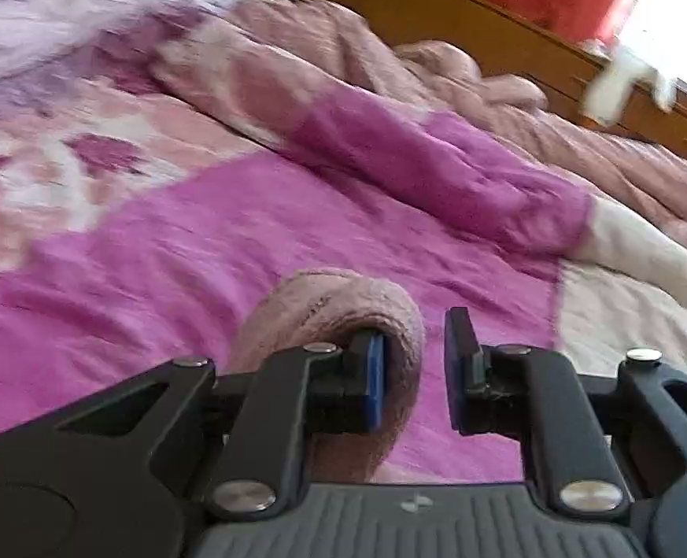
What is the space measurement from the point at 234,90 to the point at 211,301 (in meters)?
0.391

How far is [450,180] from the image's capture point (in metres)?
0.692

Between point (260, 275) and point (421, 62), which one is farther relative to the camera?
point (421, 62)

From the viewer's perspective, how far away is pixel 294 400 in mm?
88

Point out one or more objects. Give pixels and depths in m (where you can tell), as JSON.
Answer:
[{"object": "wooden dresser", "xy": [499, 21], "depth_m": 2.138}, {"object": "bunched duvet", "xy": [499, 131]}]

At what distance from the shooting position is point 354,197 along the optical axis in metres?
0.697

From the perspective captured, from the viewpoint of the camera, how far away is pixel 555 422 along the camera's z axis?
7.8 centimetres

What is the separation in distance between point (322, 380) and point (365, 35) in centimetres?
95.6

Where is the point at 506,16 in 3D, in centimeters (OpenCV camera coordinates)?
(64.2, -104.6, 212.8)

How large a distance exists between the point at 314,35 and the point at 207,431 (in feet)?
3.084

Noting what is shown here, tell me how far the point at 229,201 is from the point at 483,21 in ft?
6.373

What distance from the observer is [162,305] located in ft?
1.357

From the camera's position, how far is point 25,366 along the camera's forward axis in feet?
1.024

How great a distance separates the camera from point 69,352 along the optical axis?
339 mm

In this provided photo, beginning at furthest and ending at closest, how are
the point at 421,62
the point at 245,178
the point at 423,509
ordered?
the point at 421,62, the point at 245,178, the point at 423,509

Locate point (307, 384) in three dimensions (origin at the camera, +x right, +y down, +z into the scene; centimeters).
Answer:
(-0.6, 1.8, 9.8)

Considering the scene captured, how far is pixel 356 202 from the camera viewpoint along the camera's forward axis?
27.21 inches

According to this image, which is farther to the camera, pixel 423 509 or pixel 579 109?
pixel 579 109
